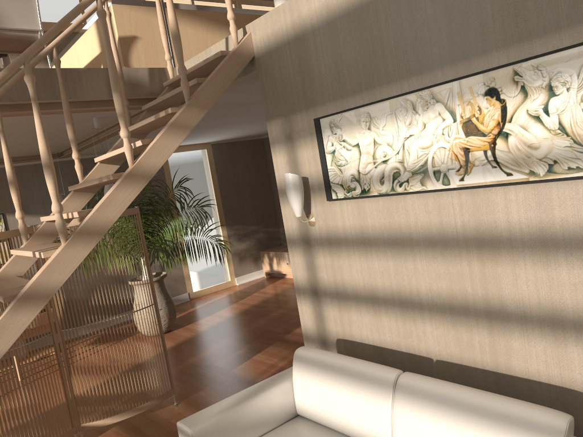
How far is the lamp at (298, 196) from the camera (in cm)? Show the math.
Endpoints: (292, 173), (310, 226)
Physical size: about 34.1 cm
Apparent size = sqrt((310 - 292)^2 + (226 - 173)^2) = 56 px
Focal length: about 500 px
Distance from the camera = focal length * physical size / apparent size = 500 * 34.1 / 56 = 304.5 cm
